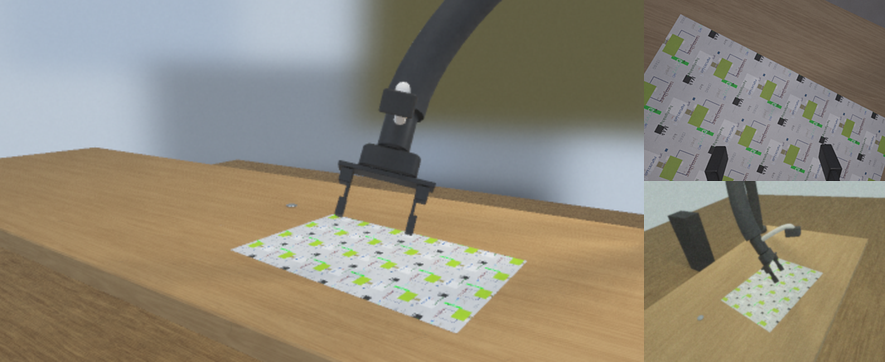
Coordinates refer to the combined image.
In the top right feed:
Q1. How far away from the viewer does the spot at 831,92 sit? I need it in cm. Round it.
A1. 18 centimeters

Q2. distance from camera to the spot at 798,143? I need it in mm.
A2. 176 millimeters

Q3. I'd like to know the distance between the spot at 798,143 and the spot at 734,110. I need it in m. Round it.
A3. 0.08 meters

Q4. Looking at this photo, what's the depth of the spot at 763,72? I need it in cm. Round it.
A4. 17 centimeters

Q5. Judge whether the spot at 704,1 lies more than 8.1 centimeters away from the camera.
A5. yes

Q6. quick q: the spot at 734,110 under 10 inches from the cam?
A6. yes

